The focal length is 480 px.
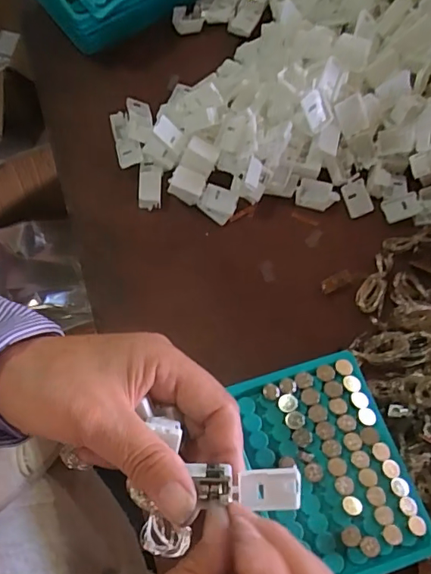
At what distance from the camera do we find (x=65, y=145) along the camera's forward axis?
0.414 metres

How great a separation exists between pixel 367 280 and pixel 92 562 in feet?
0.978

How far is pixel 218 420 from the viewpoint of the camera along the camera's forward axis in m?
0.223

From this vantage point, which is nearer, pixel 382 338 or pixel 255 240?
pixel 382 338

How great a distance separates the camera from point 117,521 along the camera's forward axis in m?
0.392

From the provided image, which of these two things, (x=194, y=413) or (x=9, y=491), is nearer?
(x=194, y=413)

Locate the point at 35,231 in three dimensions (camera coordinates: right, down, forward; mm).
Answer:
(-383, -110, 1024)

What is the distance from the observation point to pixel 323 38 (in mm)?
424

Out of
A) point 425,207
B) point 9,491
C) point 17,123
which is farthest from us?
point 17,123

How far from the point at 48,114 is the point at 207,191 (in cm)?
14.9

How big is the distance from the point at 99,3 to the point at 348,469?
0.412m

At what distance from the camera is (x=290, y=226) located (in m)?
0.410

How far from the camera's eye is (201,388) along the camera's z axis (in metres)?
0.228

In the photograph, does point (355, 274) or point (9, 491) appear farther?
point (355, 274)

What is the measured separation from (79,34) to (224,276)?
0.259 m

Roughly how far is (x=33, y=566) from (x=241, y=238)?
0.283 meters

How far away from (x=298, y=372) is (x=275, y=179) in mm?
170

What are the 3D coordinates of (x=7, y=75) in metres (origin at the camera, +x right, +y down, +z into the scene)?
(-0.520, -0.506, 1.259)

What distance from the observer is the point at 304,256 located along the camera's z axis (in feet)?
1.298

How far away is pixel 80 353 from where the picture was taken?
0.223 metres

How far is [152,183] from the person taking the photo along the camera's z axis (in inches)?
15.71

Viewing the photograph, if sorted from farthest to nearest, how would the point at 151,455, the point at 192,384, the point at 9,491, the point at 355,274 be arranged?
the point at 355,274, the point at 9,491, the point at 192,384, the point at 151,455

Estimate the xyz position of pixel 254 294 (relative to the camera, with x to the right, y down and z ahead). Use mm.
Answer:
(29, 10, 378)
